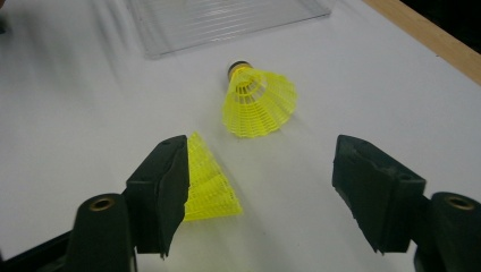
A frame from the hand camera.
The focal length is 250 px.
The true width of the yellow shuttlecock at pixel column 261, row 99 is 2.4 inches.
